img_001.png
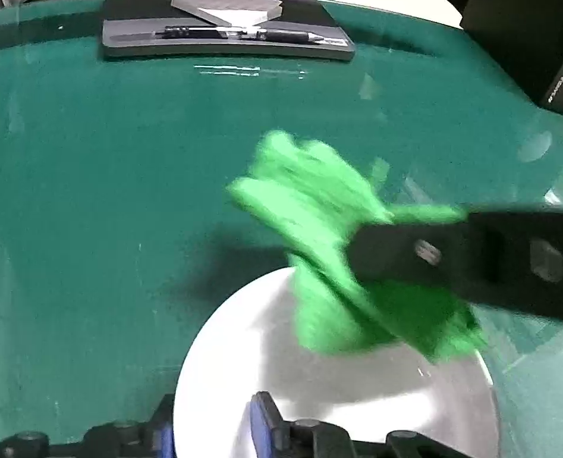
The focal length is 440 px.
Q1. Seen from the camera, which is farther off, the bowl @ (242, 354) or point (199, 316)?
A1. Point (199, 316)

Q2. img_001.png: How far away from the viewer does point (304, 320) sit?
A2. 14.8 centimeters

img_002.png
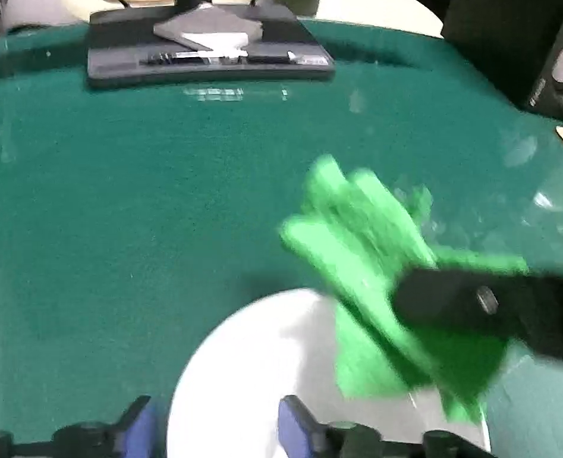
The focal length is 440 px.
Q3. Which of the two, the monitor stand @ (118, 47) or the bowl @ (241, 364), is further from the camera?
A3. The monitor stand

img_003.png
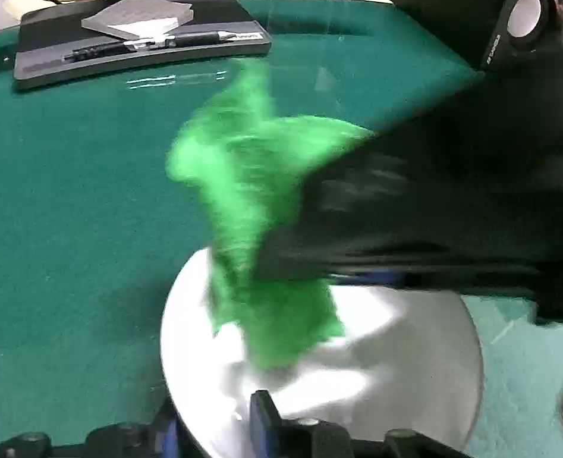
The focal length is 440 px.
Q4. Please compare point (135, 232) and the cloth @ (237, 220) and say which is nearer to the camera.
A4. The cloth @ (237, 220)

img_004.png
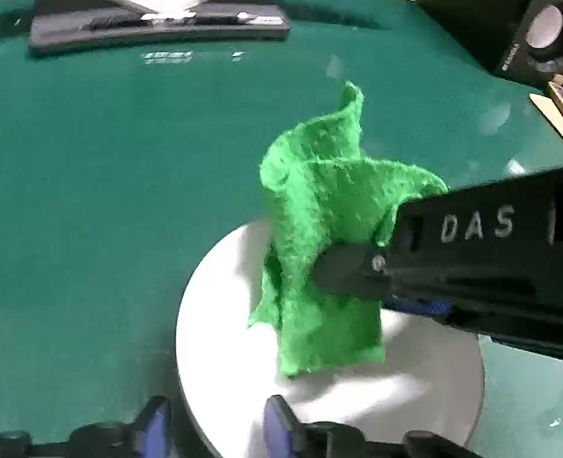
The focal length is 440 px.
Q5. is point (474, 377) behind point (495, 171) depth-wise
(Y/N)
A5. N

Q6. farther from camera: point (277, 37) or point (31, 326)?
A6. Point (277, 37)

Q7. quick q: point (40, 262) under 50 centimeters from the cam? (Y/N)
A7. Y

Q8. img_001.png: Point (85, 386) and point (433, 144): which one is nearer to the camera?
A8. Point (85, 386)

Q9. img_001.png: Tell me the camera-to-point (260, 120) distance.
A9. 31.0 centimeters

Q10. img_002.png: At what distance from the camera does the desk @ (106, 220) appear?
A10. 24.7 centimeters

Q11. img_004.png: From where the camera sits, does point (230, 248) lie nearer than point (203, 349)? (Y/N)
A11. N

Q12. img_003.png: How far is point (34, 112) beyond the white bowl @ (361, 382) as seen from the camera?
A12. 12.1 centimeters

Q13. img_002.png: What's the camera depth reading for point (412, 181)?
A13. 32.8 centimeters

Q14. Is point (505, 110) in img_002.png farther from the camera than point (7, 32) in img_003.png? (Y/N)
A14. Y

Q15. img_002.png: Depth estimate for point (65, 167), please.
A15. 27.3 centimeters

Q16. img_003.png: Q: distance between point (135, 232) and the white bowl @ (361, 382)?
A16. 14.0 centimeters

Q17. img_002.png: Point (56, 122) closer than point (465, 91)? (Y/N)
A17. Y

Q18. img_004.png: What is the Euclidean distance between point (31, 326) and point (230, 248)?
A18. 10.1 centimeters

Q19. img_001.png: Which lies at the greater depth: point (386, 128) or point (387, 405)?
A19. Point (386, 128)

